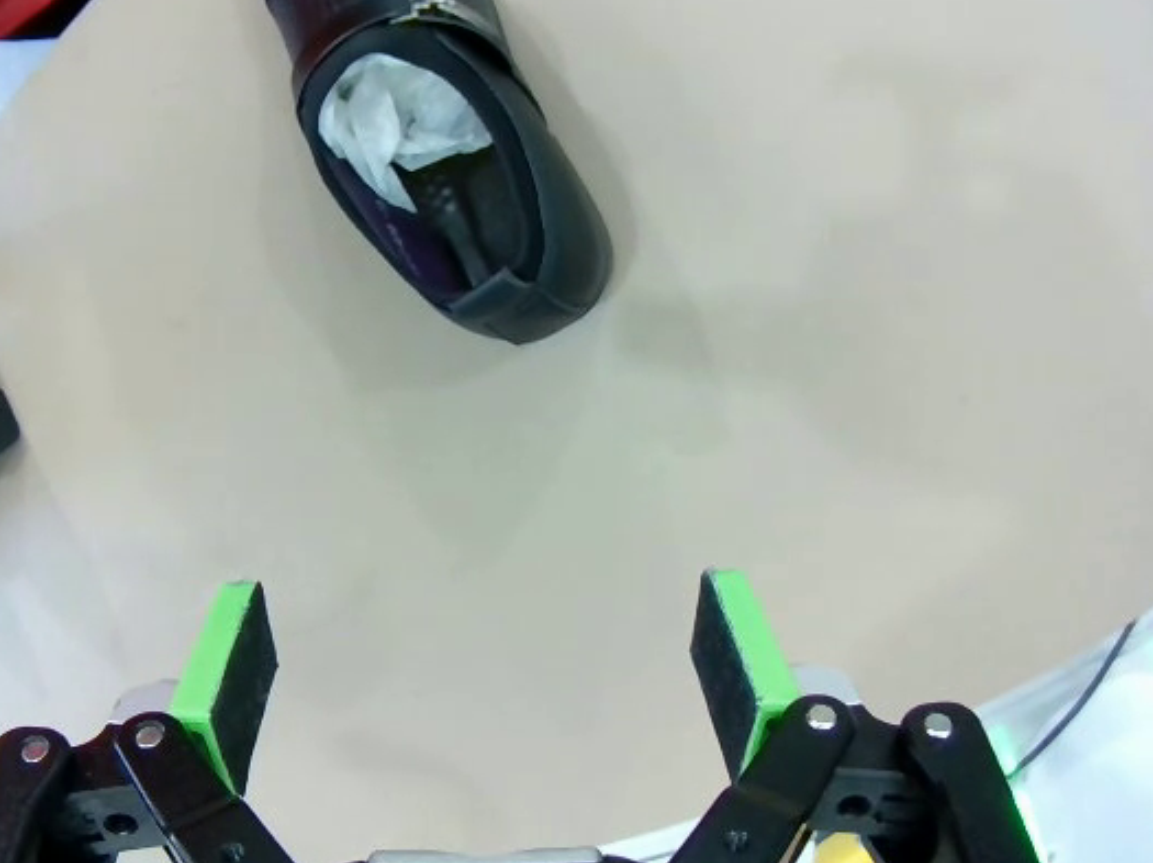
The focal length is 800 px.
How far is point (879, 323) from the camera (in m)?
0.310
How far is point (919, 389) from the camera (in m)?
0.307
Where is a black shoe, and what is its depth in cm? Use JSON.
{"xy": [343, 12], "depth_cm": 28.9}
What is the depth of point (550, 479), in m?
0.375
